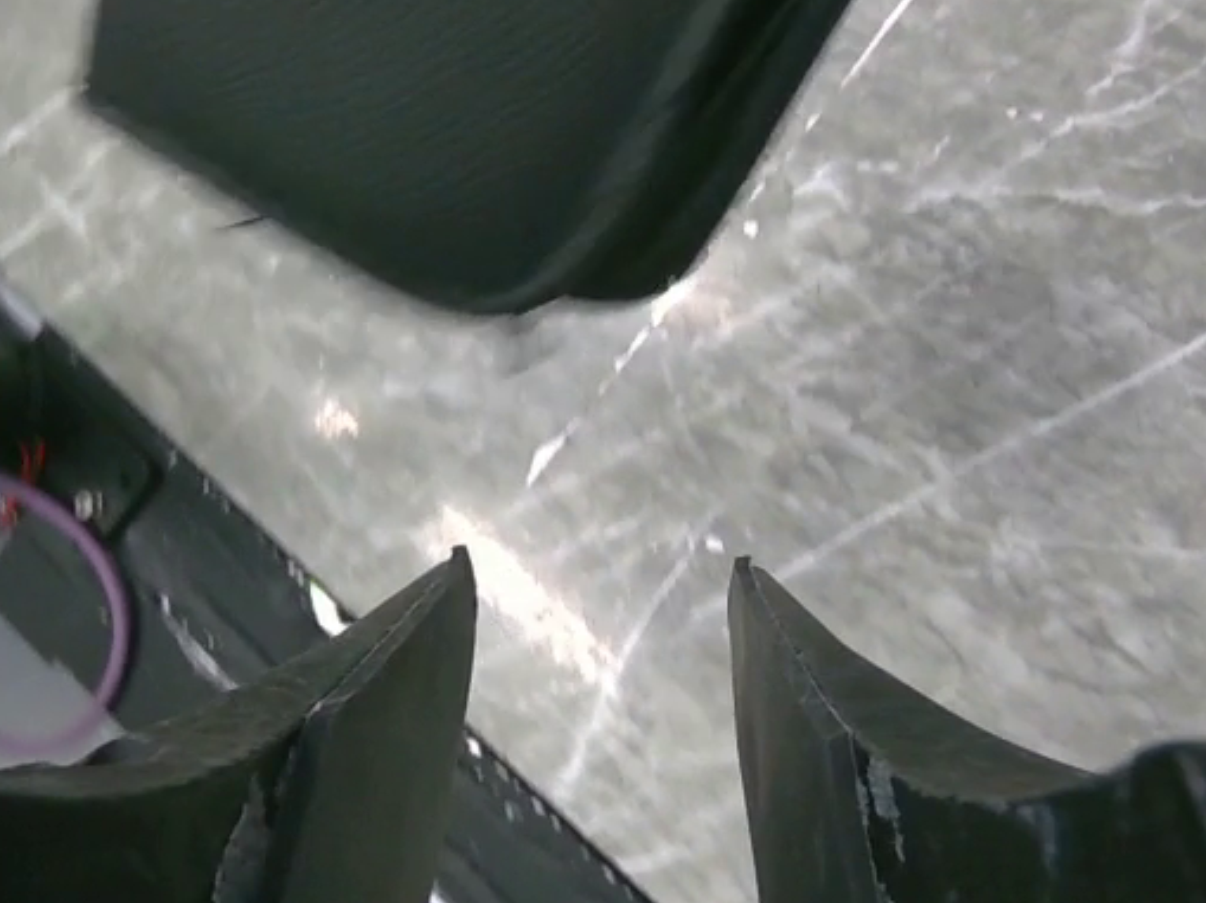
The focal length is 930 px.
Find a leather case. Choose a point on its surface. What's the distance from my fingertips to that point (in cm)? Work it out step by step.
Where the fingertips would meet: pixel (597, 584), depth ≈ 14.9 cm
Leather case: pixel (510, 107), depth ≈ 13.2 cm
Forward = object depth - fingertip depth = 13.2 - 14.9 = -1.7 cm
Right of the fingertips ≈ -1.2 cm
Down from the fingertips ≈ -7.0 cm
Distance = sqrt(forward^2 + right^2 + down^2) = sqrt((-1.7)^2 + (-1.2)^2 + (-7.0)^2) = 7.3 cm
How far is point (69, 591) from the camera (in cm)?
47.2
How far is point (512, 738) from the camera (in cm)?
41.7
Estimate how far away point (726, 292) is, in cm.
42.0
